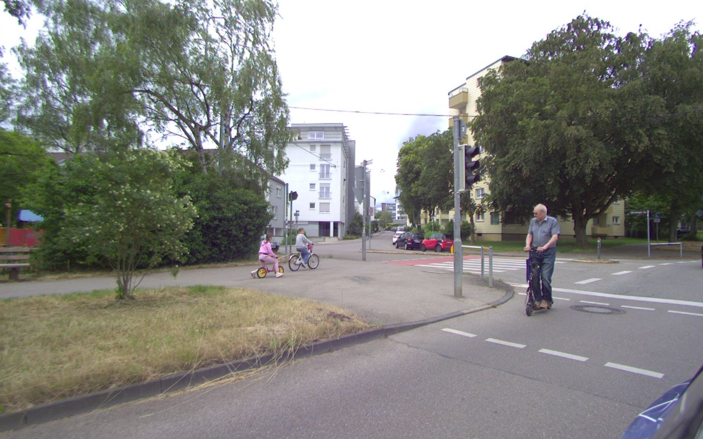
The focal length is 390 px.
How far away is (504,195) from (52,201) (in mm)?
32035

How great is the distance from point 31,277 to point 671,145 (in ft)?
108

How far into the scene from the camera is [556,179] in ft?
95.2

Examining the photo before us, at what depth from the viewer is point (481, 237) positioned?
47330 mm

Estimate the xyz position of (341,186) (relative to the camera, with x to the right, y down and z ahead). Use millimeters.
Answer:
(-1597, -4845, 60201)

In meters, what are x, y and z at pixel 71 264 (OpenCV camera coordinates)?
(-8.61, 1.33, 11.77)

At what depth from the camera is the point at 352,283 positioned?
373 inches

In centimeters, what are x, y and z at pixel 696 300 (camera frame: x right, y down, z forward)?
(663, 151, 789)

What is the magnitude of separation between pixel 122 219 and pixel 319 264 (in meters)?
8.14

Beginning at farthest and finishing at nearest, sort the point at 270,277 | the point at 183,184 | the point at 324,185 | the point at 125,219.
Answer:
the point at 324,185 → the point at 183,184 → the point at 270,277 → the point at 125,219

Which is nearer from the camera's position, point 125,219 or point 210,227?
point 125,219

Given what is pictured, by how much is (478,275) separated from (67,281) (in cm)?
1115

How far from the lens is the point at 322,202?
5949 centimetres

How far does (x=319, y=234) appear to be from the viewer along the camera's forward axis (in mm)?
59978

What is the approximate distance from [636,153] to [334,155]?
129 feet

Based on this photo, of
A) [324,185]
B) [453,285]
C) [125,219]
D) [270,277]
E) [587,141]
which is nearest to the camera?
[125,219]

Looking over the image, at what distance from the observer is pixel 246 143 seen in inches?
722

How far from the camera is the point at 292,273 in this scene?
37.5 ft

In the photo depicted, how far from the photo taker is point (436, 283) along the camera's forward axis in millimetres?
9493

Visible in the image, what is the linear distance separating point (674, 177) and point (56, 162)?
34.5 metres

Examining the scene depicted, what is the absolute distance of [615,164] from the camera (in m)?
28.9

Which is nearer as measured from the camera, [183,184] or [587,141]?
[183,184]

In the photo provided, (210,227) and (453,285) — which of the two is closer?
(453,285)
